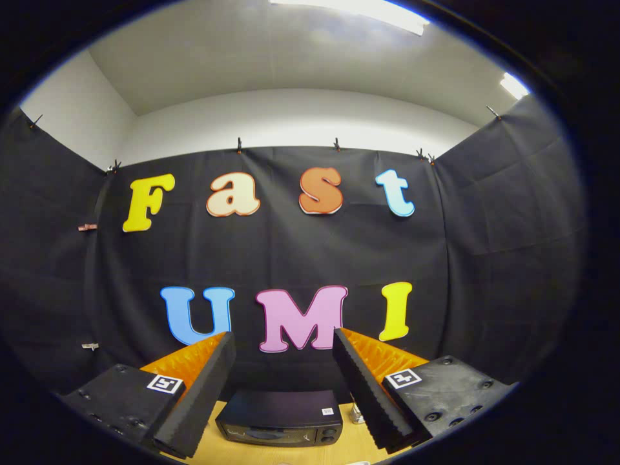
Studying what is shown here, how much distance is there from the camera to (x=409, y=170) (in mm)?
1020

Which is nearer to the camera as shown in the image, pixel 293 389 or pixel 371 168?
pixel 293 389

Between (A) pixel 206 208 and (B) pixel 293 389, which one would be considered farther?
(A) pixel 206 208

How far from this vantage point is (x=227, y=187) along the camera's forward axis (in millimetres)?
841

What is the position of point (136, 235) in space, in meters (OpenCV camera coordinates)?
(-0.778, 0.012, 0.699)

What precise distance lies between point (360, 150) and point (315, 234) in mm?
598

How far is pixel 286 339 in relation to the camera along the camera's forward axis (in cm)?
67.7

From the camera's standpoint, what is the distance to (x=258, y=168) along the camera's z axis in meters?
0.889

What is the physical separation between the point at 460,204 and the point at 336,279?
0.800 meters

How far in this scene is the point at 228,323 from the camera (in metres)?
0.665

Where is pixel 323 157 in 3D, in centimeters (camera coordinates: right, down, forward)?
(7.3, -41.5, 95.5)

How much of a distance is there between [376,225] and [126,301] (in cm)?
120.4

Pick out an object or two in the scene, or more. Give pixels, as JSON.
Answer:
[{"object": "tiny pale sticker", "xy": [327, 411]}, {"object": "toaster oven", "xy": [278, 416]}]

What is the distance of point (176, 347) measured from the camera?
594 mm

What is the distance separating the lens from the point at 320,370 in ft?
2.068

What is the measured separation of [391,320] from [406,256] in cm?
32.7

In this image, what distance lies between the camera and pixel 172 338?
60.6 cm
